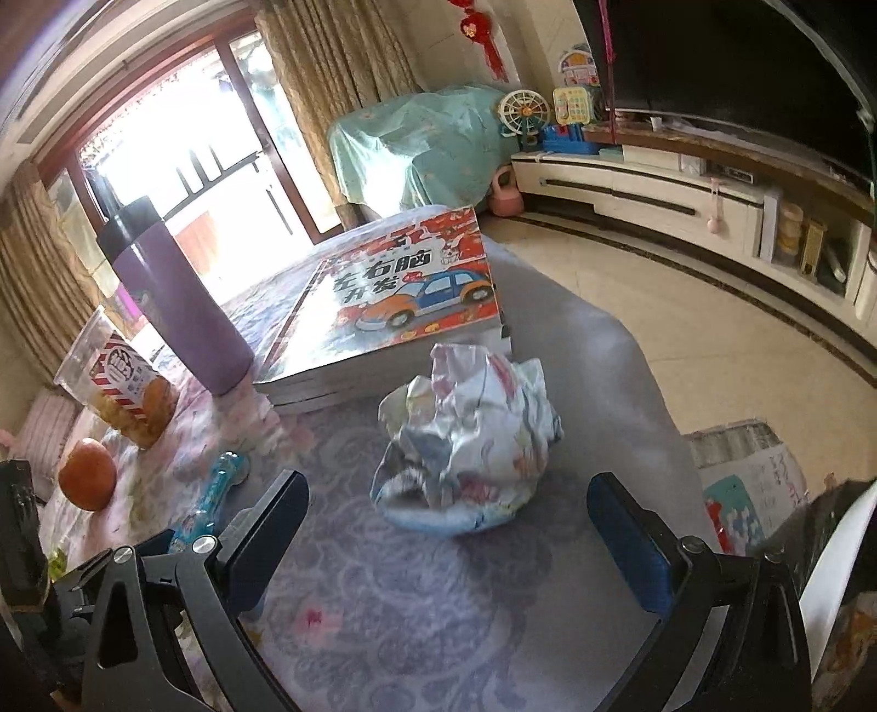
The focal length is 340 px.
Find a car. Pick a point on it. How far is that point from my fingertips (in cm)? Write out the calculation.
Where the fingertips would meet: at (448, 471), depth ≈ 12.9 cm
Car: at (439, 290), depth ≈ 18.3 cm
Forward = object depth - fingertip depth = 18.3 - 12.9 = 5.4 cm
Right of the fingertips ≈ -0.4 cm
Down from the fingertips ≈ -8.5 cm
Distance = √(forward² + right² + down²) = √(5.4² + (-0.4)² + (-8.5)²) = 10.1 cm
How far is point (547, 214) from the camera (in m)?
1.299
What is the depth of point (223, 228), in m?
2.286
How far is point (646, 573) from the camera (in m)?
0.063
